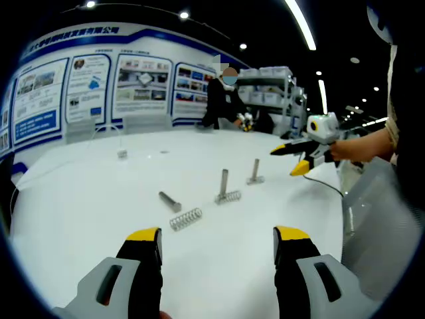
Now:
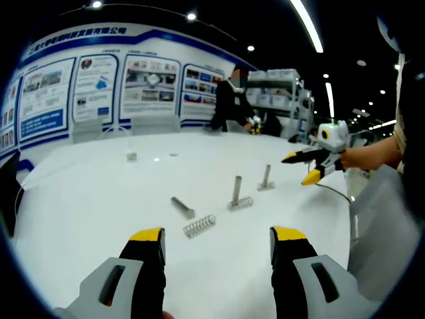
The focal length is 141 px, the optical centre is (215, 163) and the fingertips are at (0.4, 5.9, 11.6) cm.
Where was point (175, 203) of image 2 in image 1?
[163, 197]
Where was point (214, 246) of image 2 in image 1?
[201, 239]
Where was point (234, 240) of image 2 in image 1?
[221, 233]
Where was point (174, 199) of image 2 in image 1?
[161, 194]
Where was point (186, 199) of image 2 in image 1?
[173, 193]
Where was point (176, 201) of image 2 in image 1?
[163, 195]
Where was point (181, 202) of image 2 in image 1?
[168, 196]
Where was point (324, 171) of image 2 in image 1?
[313, 162]
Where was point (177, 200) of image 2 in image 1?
[164, 195]
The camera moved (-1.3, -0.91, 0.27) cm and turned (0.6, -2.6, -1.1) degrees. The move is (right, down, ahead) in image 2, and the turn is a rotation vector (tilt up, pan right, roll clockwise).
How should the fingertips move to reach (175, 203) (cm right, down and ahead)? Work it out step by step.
In image 1: (163, 197)
Lens distortion: small
With the camera's turn undone = (163, 197) rotated by (-0.6, 2.6, 1.1) degrees = (169, 197)
Shift in x = 169 - 175 = -6 px, too small to triangulate
Depth by eye ≈ 23.6 cm
Right of the camera ≈ -7.0 cm
Down from the camera ≈ 7.2 cm
From the fingertips = (right, down, depth) - fingertips = (-7.0, 7.2, 23.6) - (0.4, 5.9, 11.6) = (-7.4, 1.3, 12.0) cm
Between the fingers? no
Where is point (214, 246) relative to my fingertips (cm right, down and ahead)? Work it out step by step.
In image 1: (201, 239)
Lens distortion: too large to triangulate
Depth by eye ≈ 16.6 cm
Right of the camera ≈ 0.0 cm
Down from the camera ≈ 11.3 cm
From the fingertips = (right, down, depth) - fingertips = (0.0, 11.3, 16.6) - (0.4, 5.9, 11.6) = (-0.4, 5.4, 5.0) cm
Between the fingers? no
